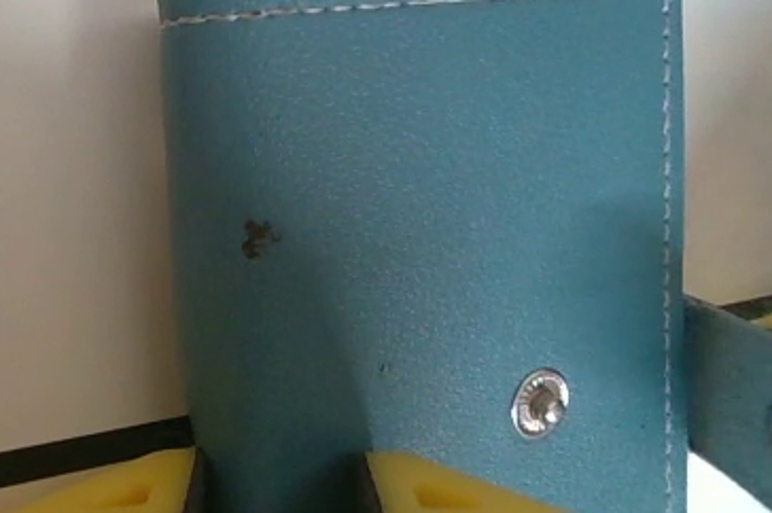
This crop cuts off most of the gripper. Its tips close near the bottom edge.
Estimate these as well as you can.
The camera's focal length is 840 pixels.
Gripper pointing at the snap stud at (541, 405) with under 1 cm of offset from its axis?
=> no
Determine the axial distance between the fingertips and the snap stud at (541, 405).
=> 1 cm
